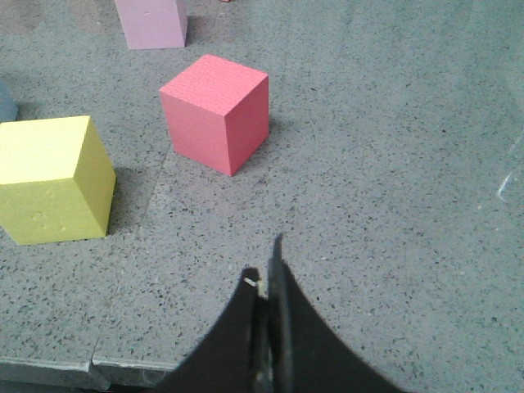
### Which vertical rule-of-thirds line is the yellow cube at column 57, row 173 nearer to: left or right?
left

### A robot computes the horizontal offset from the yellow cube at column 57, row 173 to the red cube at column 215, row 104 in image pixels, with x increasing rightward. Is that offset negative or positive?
positive

